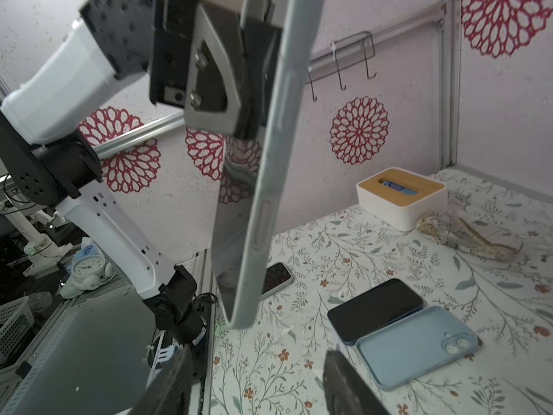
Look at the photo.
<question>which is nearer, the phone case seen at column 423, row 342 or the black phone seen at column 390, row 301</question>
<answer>The phone case is closest.</answer>
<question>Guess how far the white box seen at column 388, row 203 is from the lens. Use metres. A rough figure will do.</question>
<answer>I'd say 0.58 m.</answer>
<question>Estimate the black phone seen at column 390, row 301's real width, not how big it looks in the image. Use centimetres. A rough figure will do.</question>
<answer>About 6 cm.</answer>
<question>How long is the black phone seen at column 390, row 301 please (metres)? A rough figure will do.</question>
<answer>Roughly 0.15 m at its longest.</answer>
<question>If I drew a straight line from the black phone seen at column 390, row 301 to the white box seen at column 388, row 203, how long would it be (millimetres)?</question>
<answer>Somewhere around 229 mm.</answer>
